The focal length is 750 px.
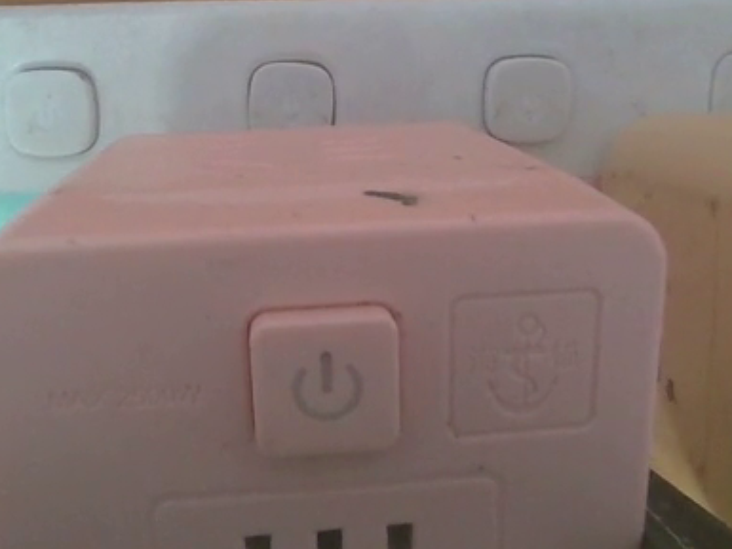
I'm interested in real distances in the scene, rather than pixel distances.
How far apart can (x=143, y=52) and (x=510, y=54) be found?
6.5 cm

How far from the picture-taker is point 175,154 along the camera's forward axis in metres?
0.098

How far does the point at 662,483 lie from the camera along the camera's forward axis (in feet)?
0.263

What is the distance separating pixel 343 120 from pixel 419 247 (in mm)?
74

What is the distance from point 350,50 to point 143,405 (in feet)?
0.280

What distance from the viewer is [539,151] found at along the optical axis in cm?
13.8

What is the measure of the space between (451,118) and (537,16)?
0.024 meters

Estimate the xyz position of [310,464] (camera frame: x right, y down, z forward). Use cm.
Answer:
(-0.5, 1.6, 6.5)

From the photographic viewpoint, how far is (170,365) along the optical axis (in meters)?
0.061

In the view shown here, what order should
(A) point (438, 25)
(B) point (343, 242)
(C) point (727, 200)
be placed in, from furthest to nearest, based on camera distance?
(A) point (438, 25), (C) point (727, 200), (B) point (343, 242)

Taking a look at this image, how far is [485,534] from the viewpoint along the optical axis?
0.230 ft

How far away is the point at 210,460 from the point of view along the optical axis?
0.210 feet

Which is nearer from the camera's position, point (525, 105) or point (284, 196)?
point (284, 196)

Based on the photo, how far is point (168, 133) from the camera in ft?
0.415

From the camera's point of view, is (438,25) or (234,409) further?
(438,25)

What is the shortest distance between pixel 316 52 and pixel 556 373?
0.082 metres

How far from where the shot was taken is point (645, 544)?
0.235ft

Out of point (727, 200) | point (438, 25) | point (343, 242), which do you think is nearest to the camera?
point (343, 242)

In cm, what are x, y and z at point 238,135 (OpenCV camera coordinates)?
(-2.0, -2.2, 11.6)

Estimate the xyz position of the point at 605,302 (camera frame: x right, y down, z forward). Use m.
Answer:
(0.020, 0.002, 0.065)

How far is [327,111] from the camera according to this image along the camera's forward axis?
0.427 ft
